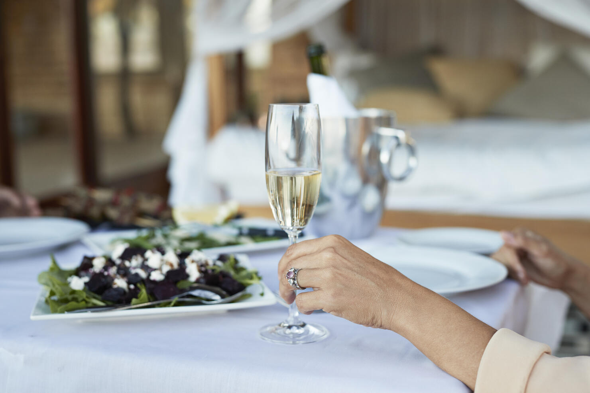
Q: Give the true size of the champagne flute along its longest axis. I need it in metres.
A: 0.24 metres
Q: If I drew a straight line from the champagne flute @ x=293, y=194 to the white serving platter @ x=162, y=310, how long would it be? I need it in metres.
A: 0.18 metres
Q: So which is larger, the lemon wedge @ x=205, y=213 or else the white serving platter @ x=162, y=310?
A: the white serving platter
